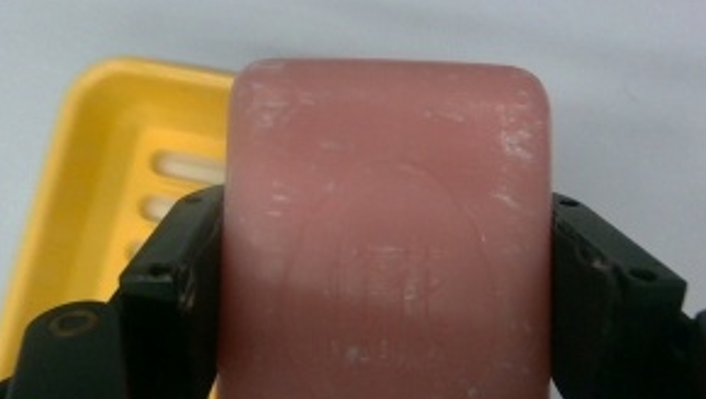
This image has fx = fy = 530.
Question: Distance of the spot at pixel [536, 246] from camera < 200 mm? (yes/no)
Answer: Yes.

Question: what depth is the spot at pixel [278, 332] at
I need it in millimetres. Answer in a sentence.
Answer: The z-distance from the camera to the spot at pixel [278, 332] is 72 mm.

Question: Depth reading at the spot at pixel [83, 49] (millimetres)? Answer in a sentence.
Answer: Measured from the camera, the spot at pixel [83, 49] is 211 mm away.

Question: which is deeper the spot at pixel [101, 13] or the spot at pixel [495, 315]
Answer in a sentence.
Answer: Depth comparison of the spot at pixel [101, 13] and the spot at pixel [495, 315]: the farther is the spot at pixel [101, 13].

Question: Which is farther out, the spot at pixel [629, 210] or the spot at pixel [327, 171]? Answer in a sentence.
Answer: Comparing how far the spot at pixel [629, 210] and the spot at pixel [327, 171] are from the camera, the farther is the spot at pixel [629, 210].

